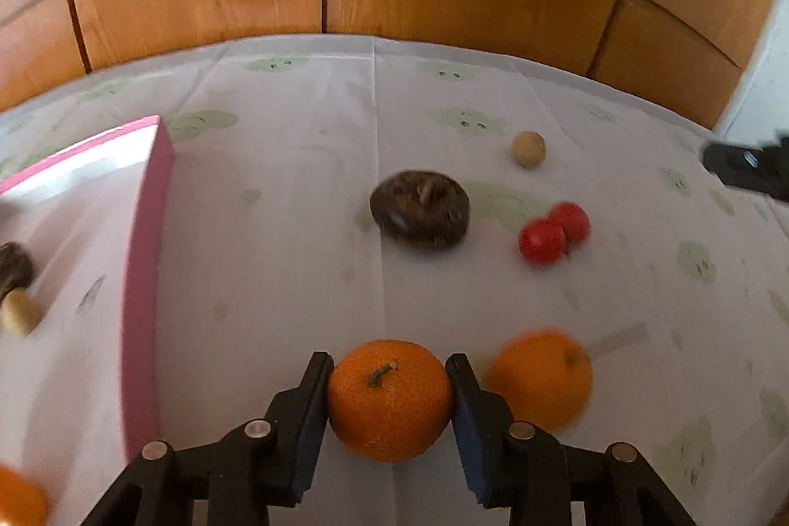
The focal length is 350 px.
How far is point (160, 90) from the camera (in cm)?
25.5
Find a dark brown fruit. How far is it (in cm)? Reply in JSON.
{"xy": [420, 207], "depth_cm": 16.2}
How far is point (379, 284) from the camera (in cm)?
16.1
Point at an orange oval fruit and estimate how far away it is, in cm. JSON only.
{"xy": [389, 393], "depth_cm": 8.7}
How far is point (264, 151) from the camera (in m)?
0.207
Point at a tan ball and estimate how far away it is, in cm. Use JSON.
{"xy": [528, 147], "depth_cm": 22.2}
